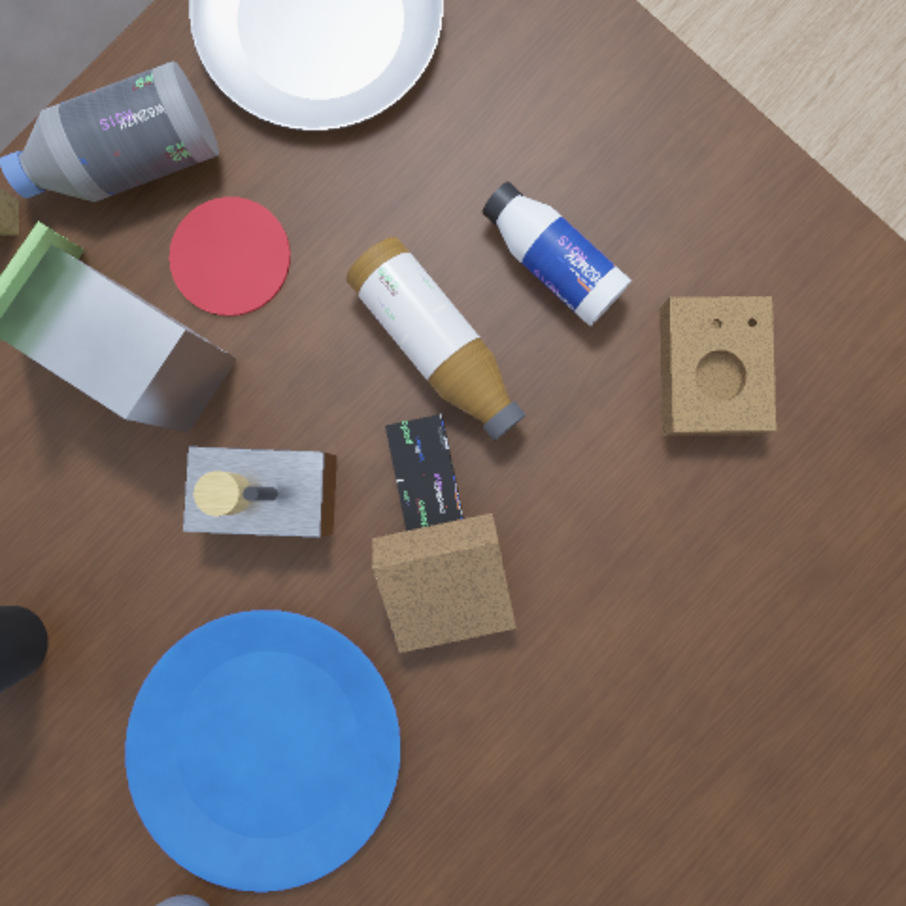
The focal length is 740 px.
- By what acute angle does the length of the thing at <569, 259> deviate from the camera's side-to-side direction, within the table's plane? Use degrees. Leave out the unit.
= 44
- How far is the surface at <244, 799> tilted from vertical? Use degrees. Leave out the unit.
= 90
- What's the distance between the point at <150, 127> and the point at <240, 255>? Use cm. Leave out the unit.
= 10.2
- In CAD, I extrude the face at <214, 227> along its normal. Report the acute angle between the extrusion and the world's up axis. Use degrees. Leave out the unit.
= 0
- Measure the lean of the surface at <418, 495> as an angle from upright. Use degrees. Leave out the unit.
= 90
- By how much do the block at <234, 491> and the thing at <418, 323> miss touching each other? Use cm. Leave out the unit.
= 8.8
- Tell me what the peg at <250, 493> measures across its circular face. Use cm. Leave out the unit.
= 1.0
